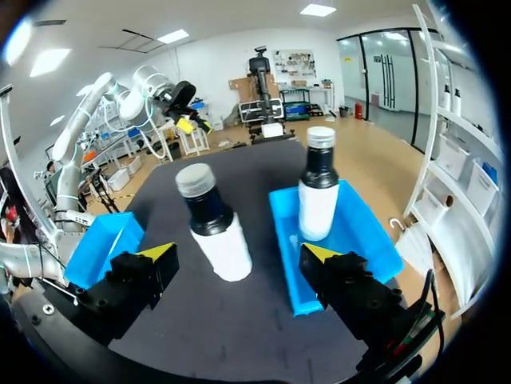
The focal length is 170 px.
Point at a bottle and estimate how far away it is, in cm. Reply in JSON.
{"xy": [215, 228], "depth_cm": 18.9}
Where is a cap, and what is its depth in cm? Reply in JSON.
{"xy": [196, 180], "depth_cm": 16.1}
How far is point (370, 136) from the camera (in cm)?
241.6
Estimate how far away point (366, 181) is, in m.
1.552
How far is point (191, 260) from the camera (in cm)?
30.4
